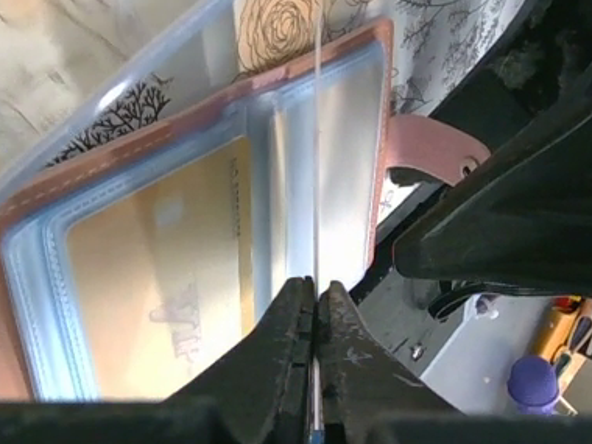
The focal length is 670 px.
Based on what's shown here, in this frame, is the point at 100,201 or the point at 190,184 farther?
the point at 190,184

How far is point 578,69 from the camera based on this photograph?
238 millimetres

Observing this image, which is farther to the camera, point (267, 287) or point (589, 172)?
point (267, 287)

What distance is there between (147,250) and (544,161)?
0.11 m

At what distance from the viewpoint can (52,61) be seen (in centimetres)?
13.0

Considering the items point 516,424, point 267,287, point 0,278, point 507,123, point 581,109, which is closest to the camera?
point 516,424

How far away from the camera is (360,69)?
8.36 inches

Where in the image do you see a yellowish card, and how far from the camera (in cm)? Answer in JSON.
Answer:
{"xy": [156, 273], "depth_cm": 17.1}

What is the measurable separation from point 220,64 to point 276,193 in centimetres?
4.7

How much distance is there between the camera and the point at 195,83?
16.2cm

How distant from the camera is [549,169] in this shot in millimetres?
178

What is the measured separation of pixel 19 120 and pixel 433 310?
0.26 m

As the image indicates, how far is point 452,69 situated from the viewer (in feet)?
0.92

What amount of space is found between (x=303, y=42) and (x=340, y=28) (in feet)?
0.06

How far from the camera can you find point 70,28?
0.13 meters

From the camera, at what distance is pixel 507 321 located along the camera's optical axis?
56.3cm

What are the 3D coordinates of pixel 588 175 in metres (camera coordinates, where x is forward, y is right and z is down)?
(0.177, 0.079, -0.013)

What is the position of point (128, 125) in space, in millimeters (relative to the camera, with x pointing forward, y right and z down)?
(150, -37, -22)
